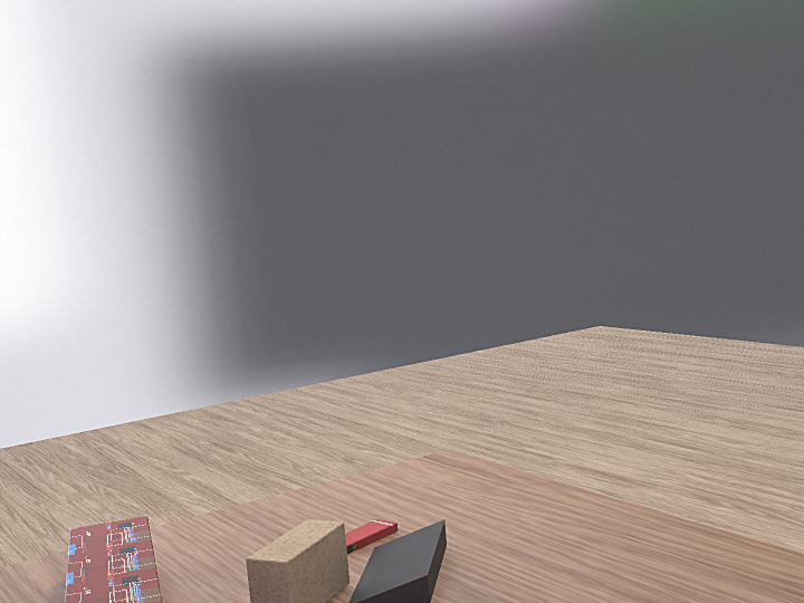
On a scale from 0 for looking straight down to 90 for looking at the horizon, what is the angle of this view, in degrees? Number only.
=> 83
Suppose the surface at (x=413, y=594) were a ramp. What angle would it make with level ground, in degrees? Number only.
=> 90
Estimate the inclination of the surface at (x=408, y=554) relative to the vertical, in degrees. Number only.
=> 70
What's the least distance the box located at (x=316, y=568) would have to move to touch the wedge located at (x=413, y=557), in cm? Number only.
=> 0.6
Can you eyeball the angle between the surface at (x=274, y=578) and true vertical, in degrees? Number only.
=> 0
